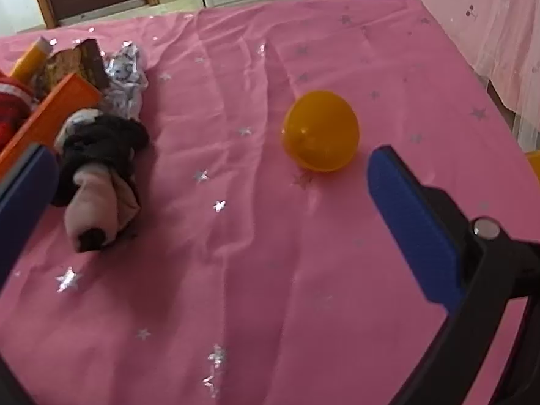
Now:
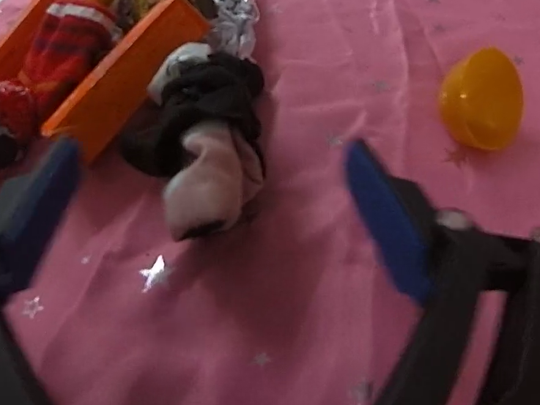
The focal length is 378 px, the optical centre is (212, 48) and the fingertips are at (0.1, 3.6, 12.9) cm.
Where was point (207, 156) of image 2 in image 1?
[86, 186]
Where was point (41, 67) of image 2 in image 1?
out of view
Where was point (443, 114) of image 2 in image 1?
[286, 147]
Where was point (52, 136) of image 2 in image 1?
out of view
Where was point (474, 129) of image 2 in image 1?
[307, 156]
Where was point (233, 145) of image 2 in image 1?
[110, 180]
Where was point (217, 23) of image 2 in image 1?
[109, 92]
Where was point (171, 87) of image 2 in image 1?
[68, 142]
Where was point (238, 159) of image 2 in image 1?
[113, 189]
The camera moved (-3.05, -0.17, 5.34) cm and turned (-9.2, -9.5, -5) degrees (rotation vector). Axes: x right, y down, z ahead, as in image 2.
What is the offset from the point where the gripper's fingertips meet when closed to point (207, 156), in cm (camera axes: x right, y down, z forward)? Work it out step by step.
Match in image 1: (86, 186)
Lens distortion: too large to triangulate
Depth by eye ≈ 11.2 cm
Right of the camera = (x - centre x) × depth / focal length = (207 - 212) × 11.2 / 378 = -0.1 cm
Down from the camera = (y - centre y) × depth / focal length = (156 - 48) × 11.2 / 378 = 3.2 cm
From the fingertips = (right, down, depth) - fingertips = (-0.1, 3.2, 11.2) - (0.1, 3.6, 12.9) = (-0.2, -0.4, -1.7) cm
Would the fingertips close on that exact spot? yes
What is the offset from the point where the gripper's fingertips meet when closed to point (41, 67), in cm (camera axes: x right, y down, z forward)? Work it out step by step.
Match in image 1: out of view, so can't triangulate
Depth by eye ≈ 20.2 cm
Right of the camera ≈ -9.9 cm
Down from the camera ≈ 1.1 cm
From the fingertips = (right, down, depth) - fingertips = (-9.9, 1.1, 20.2) - (0.1, 3.6, 12.9) = (-10.0, -2.5, 7.3) cm
Would the fingertips close on that exact spot? no
